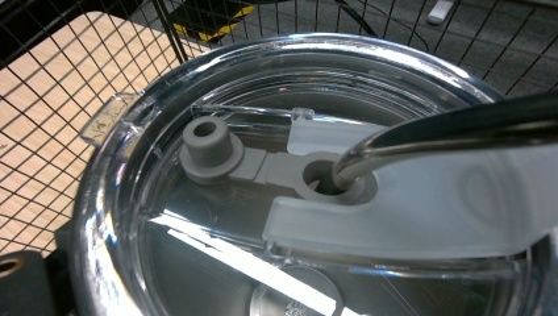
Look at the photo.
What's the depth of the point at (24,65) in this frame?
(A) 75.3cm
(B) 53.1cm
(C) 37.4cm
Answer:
(C)
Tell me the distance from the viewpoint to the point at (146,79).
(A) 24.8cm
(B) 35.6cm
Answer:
(B)
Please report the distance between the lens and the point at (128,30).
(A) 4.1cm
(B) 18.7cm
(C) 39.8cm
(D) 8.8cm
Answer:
(C)
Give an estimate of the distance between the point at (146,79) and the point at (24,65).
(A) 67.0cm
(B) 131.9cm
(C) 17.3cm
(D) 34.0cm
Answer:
(C)
